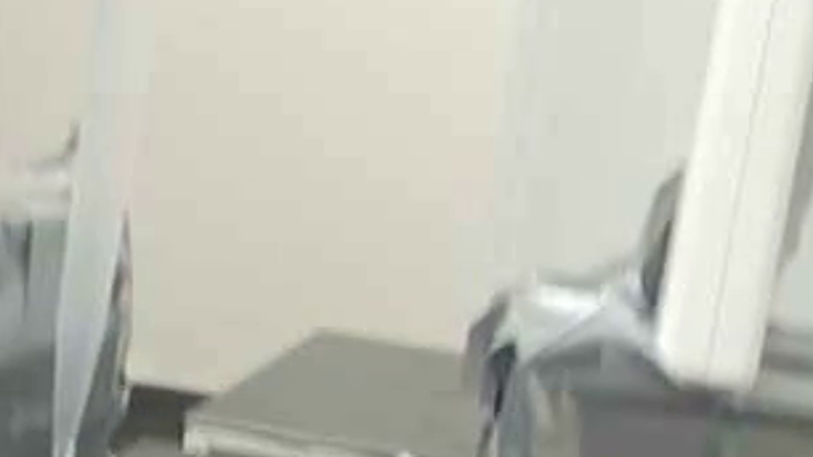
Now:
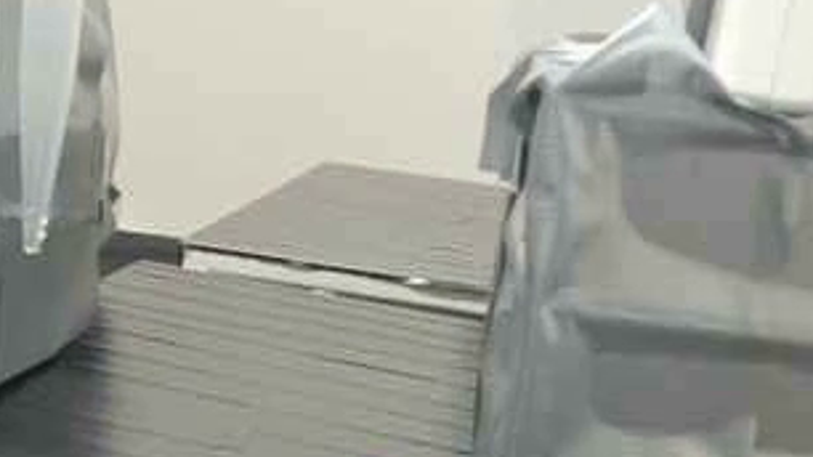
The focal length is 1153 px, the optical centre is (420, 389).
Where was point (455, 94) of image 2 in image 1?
[447, 255]
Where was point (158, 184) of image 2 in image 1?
[159, 334]
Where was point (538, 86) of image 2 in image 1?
[511, 348]
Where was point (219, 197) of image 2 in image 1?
[217, 348]
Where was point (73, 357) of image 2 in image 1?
out of view
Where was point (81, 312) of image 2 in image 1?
out of view
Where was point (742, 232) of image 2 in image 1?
out of view
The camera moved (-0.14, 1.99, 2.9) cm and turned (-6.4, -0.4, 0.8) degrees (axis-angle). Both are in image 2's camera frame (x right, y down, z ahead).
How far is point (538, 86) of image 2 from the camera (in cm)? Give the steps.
Match in image 1: (511, 348)
Lens distortion: small
Corrected for the turn = (511, 348) rotated by (6.4, 0.4, -0.8) degrees = (519, 217)
Disparity in y = 217 - 86 = 131 px
Pixels from centre = 217 - 389 = -172 px
Depth = (focal length * move down - pixels from centre * move ahead) / disparity = (1153 * 1.99 - (-172) * 2.9) / 131 = (2294.47 - (-498.8)) / 131 = 2793.27 / 131 = 21.3 cm
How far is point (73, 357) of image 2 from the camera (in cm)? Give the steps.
Match in image 1: out of view, so can't triangulate
Depth by eye: about 36.1 cm
